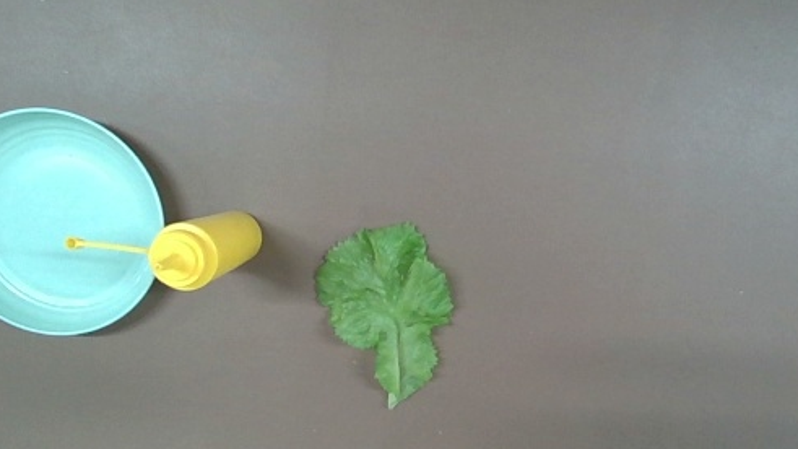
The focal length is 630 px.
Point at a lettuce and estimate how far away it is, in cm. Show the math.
Location: (385, 303)
Edges: (351, 236), (431, 376)
Size in pixels = √((431 - 351)² + (376 - 236)²) = 161 px
Physical size ≈ 14.9 cm
Depth = focal length · physical size / size in pixels = 630 · 14.9 / 161 = 58.3 cm
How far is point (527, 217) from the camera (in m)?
0.576
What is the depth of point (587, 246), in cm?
58.1
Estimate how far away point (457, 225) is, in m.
0.576
